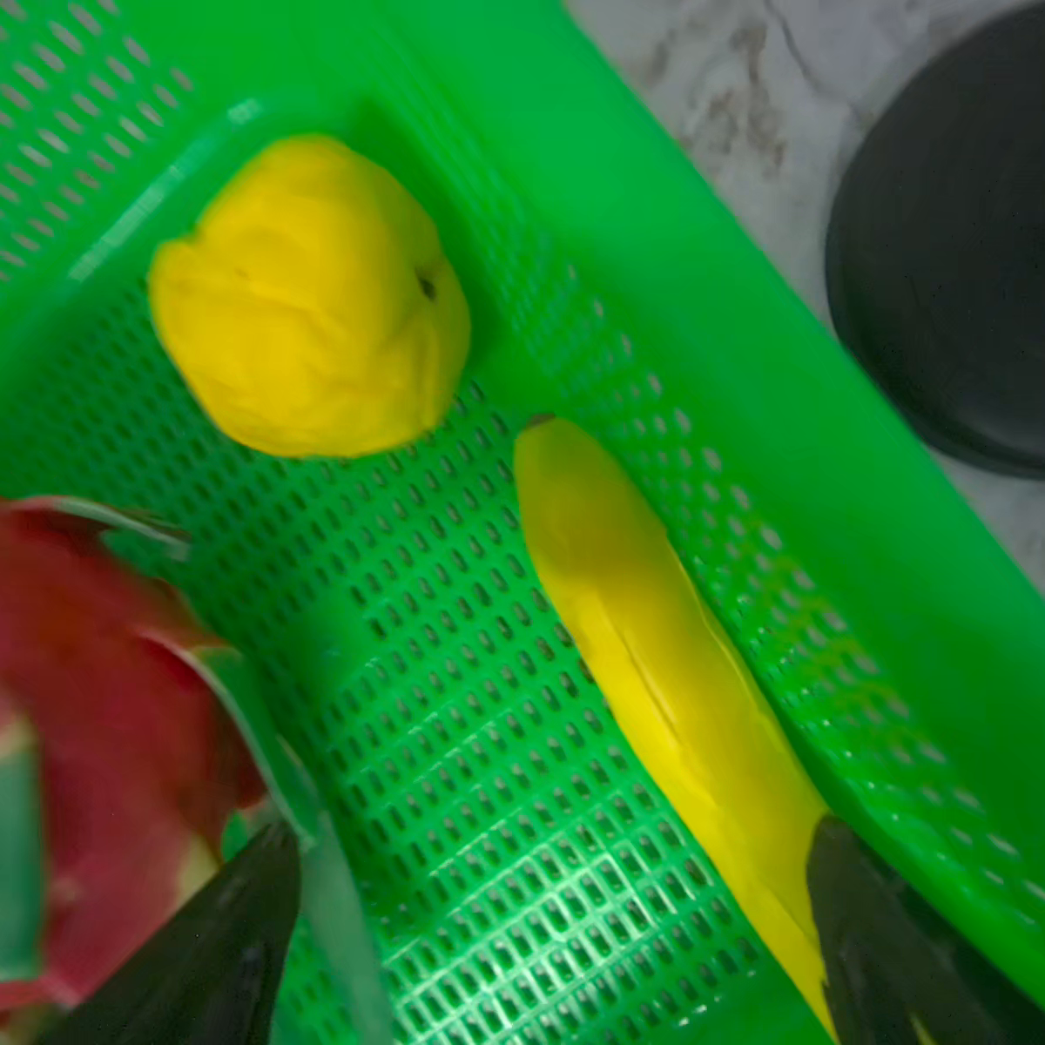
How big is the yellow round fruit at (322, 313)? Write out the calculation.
Actual span ≈ 7.0 cm
Edges: (212, 419), (426, 214)
Apparent span = √((426 − 212)² + (419 − 214)²) = 296 px
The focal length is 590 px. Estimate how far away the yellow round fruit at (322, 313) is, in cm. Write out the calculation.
Distance = focal length × actual span ÷ apparent span = 590 × 7.0 ÷ 296 = 14.0 cm
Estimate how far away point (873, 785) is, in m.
0.117
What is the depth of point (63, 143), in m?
0.180
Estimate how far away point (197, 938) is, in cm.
6.9
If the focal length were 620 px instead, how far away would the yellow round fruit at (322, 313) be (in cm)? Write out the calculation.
Distance = focal length × actual span ÷ apparent span = 620 × 7.0 ÷ 296 = 14.7 cm
